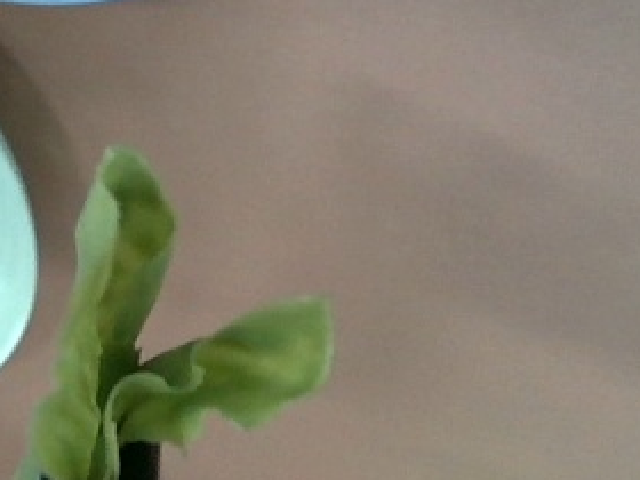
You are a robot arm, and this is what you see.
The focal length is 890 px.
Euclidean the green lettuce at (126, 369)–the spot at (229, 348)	0.7 in.
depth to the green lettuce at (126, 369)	5.6 in.
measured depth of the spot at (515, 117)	9.9 in.
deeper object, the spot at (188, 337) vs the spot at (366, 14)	The spot at (188, 337).
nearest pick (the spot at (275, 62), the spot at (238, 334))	The spot at (238, 334).
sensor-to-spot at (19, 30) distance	9.4 in.
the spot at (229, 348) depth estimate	5.7 in.
